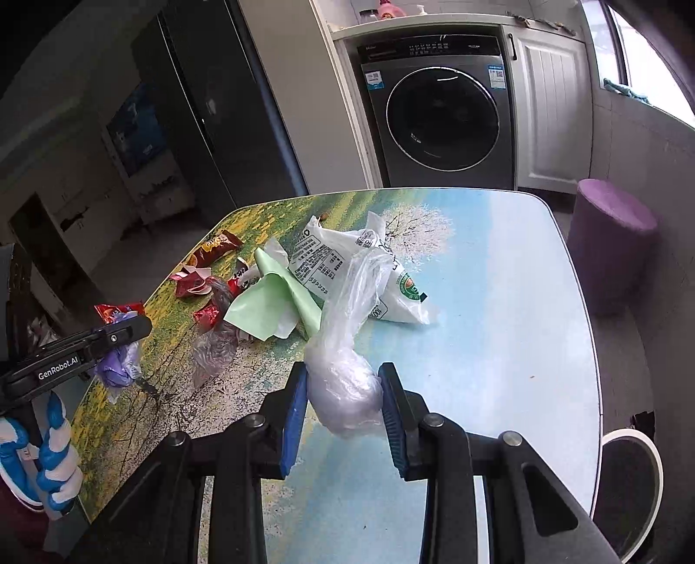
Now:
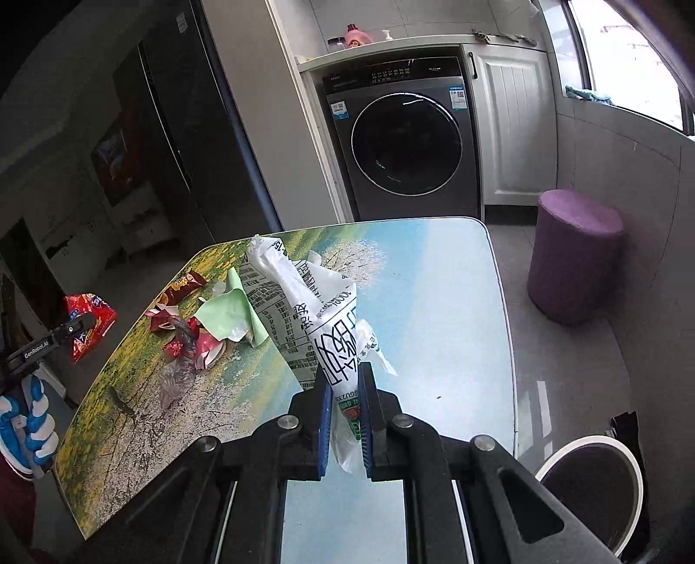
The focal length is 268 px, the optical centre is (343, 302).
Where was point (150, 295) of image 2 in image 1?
[173, 261]
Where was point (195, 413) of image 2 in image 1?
[237, 393]
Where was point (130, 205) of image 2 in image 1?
[148, 175]
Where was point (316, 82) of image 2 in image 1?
[350, 51]
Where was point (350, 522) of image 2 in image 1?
hidden
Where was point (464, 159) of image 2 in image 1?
[501, 139]
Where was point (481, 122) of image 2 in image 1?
[519, 104]
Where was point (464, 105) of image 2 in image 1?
[502, 85]
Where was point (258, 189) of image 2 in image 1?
[286, 156]
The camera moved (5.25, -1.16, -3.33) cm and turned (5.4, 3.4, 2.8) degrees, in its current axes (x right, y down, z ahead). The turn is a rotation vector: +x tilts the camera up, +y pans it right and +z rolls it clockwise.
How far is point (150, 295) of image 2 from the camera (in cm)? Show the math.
Match in image 1: (173, 261)
Lens distortion: too large to triangulate
Depth ≈ 165.6 cm
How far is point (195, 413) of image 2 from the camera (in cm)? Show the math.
Match in image 1: (237, 393)
Lens distortion: too large to triangulate
Depth ≈ 22.0 cm
